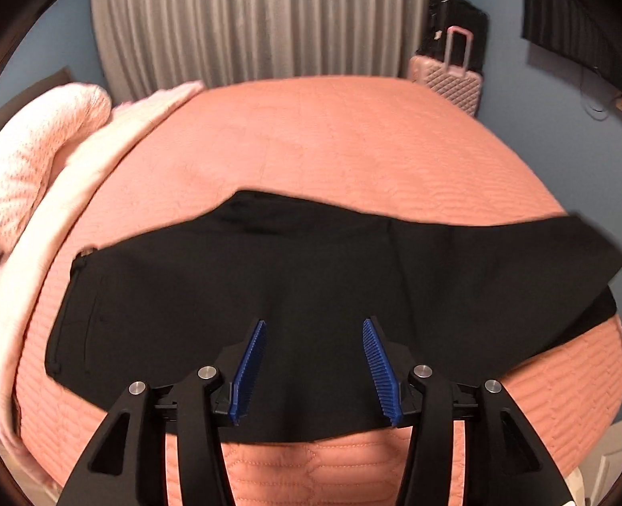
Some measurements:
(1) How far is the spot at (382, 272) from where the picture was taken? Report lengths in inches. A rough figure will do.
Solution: Its depth is about 9 inches.
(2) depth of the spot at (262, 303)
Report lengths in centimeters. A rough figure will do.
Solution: The depth is 21 centimeters.
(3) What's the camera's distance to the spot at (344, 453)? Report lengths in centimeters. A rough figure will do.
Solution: It's 14 centimeters away.
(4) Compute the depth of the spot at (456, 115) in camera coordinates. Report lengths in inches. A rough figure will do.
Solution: It's 25 inches away.
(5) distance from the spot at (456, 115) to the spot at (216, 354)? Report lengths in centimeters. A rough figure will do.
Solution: Best guess: 91 centimeters.
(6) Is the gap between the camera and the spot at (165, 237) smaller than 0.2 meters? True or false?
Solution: false
